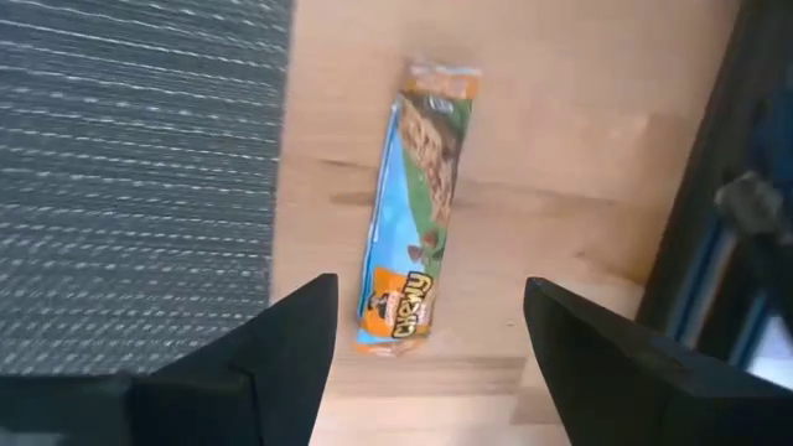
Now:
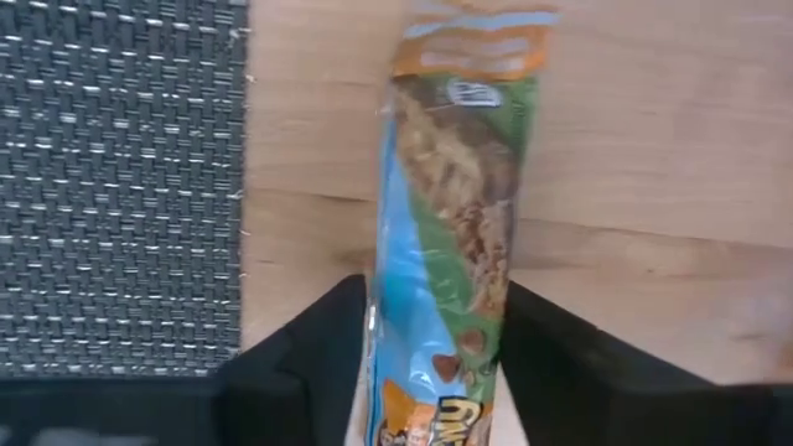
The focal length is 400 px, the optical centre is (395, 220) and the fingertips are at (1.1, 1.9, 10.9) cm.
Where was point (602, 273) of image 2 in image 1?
[493, 211]
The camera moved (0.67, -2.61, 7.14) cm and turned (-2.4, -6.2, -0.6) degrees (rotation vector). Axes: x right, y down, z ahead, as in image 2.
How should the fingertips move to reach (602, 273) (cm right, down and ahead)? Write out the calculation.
In image 1: (493, 211)
Lens distortion: small
Corrected for the turn = (493, 211) rotated by (2.4, 6.2, 0.6) degrees = (541, 195)
Shift in y = 195 - 273 = -78 px
Pixels from centre = 195 - 220 = -25 px
Depth = (focal length * move down - pixels from centre * move ahead) / shift = (400 * (-2.61) - (-25) * 7.14) / (-78) = (-1044 - (-178.5)) / (-78) = -865.5 / (-78) = 11.1 cm
Right of the camera = (x - centre x) * depth / focal length = (602 - 395) * 11.1 / 400 = 5.7 cm
Down from the camera = (y - centre y) * depth / focal length = (273 - 220) * 11.1 / 400 = 1.5 cm
From the fingertips = (right, down, depth) - fingertips = (5.7, 1.5, 11.1) - (1.1, 1.9, 10.9) = (4.6, -0.4, 0.2) cm
Would the fingertips close on that exact spot? maybe
